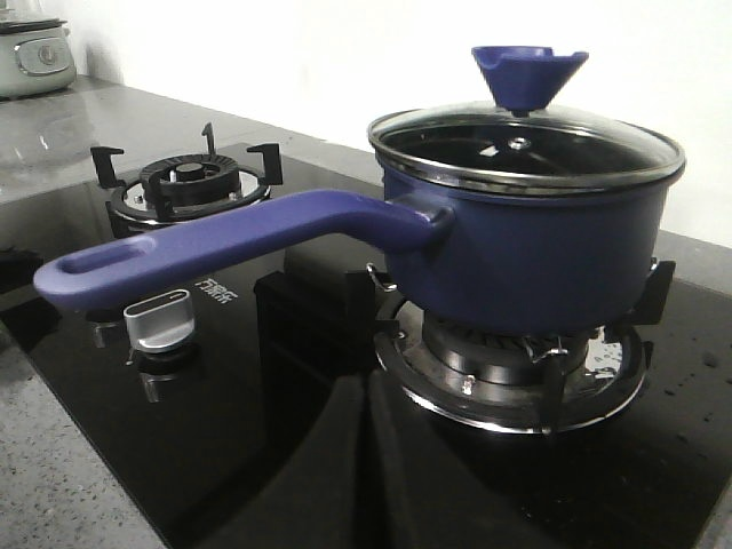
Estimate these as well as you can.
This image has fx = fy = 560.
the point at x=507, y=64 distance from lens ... 11in.
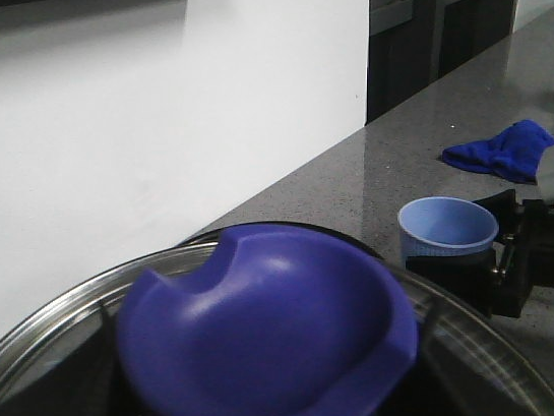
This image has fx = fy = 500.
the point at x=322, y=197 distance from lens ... 28in.
